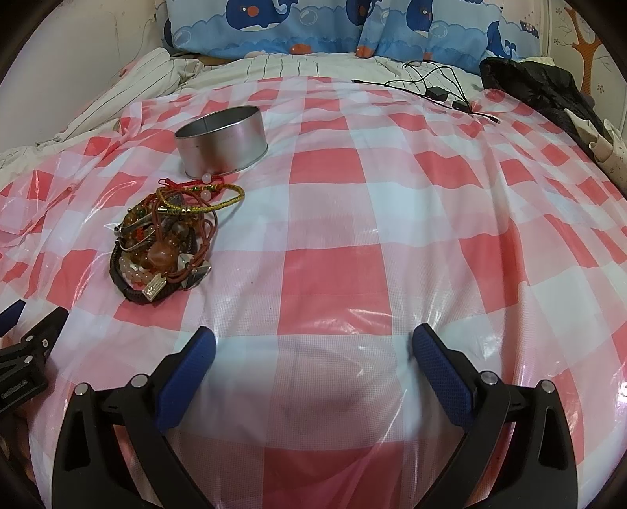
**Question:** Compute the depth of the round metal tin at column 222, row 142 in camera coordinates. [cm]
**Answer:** Estimated at 19.8 centimetres.

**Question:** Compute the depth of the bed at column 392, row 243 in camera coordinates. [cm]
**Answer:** Estimated at 14.0 centimetres.

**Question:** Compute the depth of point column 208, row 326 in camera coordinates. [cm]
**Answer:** Estimated at 10.8 centimetres.

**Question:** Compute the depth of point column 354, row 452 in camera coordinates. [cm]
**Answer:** Estimated at 7.0 centimetres.

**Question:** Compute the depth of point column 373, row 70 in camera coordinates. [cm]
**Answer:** Estimated at 56.3 centimetres.

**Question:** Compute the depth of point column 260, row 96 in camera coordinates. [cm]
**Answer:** Estimated at 40.2 centimetres.

